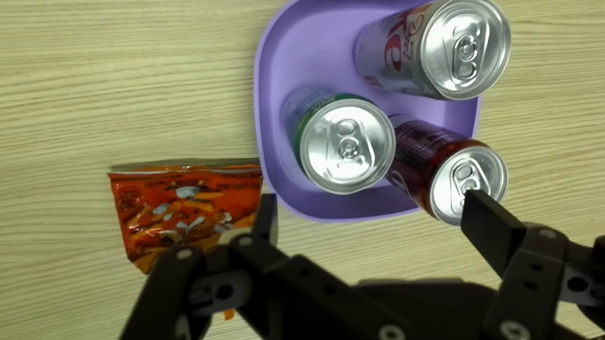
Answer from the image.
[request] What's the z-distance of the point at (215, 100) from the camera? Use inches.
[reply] 10.7 inches
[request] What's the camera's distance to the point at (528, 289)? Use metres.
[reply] 0.080 metres
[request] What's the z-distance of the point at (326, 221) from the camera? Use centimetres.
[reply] 28.9 centimetres
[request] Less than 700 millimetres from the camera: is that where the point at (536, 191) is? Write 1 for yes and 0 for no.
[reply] 1
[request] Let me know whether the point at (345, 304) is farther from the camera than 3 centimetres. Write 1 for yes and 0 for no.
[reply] 1
